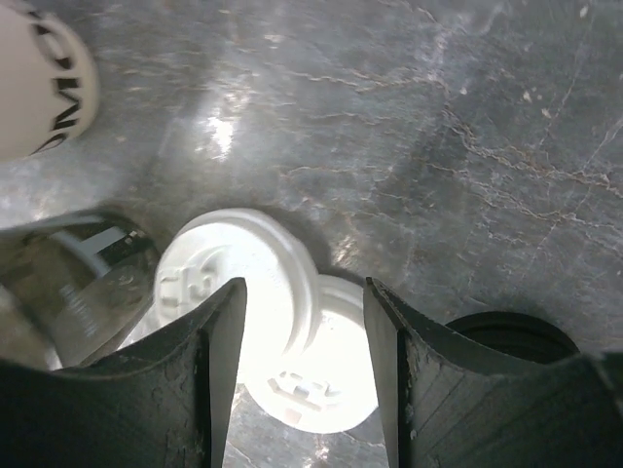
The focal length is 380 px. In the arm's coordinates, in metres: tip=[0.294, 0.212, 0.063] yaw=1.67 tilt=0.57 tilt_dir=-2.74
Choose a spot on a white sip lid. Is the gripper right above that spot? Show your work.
White sip lid: at (226, 244)
Where the gripper would land: (323, 244)
Error right in the image ≈ -0.044 m
Error up in the image ≈ 0.004 m
Image right, in the arm's axes = (cos(yaw), sin(yaw)) = (cos(1.67), sin(1.67)) = (-0.099, 0.995)
Image up, in the arm's axes = (-sin(yaw), cos(yaw)) = (-0.995, -0.099)
Move = error right × image right + error up × image up = -0.044 × (-0.099, 0.995) + 0.004 × (-0.995, -0.099) = (0.000, -0.044) m
Goal = tip + move = (0.294, 0.212) + (0.000, -0.044) = (0.294, 0.168) m
Distance to move = √(0.000² + (-0.044)²) = 0.044 m
Lined up (within 0.02 m)? 0.044 ≥ 0.02, so no
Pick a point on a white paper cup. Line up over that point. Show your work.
White paper cup: at (49, 82)
Where the gripper would land: (323, 244)
Error right in the image ≈ -0.109 m
Error up in the image ≈ 0.077 m
Image right, in the arm's axes = (cos(yaw), sin(yaw)) = (cos(1.67), sin(1.67)) = (-0.099, 0.995)
Image up, in the arm's axes = (-sin(yaw), cos(yaw)) = (-0.995, -0.099)
Move = error right × image right + error up × image up = -0.109 × (-0.099, 0.995) + 0.077 × (-0.995, -0.099) = (-0.066, -0.116) m
Goal = tip + move = (0.294, 0.212) + (-0.066, -0.116) = (0.228, 0.096) m
Distance to move = √((-0.066)² + (-0.116)²) = 0.133 m
Lined up already (within 0.02 m)? 0.133 ≥ 0.02, so no
